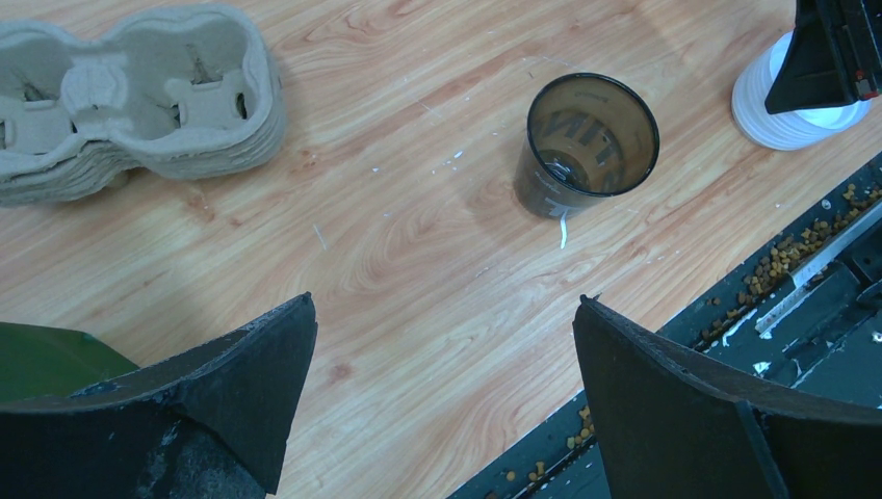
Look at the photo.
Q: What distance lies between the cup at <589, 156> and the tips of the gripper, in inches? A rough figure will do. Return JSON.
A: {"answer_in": 10}
